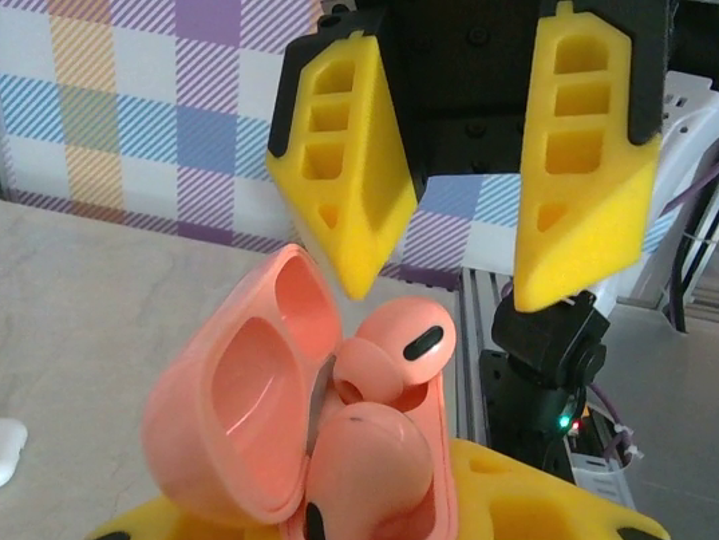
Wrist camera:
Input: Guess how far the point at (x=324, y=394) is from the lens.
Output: 8.5 cm
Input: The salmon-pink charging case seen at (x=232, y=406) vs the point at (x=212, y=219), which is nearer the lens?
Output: the salmon-pink charging case seen at (x=232, y=406)
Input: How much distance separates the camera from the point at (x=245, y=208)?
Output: 79.1 cm
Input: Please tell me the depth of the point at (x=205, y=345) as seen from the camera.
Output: 6.1 cm
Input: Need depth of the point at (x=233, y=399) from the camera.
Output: 6.6 cm
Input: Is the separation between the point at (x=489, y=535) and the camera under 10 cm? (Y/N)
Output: Y
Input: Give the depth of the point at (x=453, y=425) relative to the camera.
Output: 48.6 cm
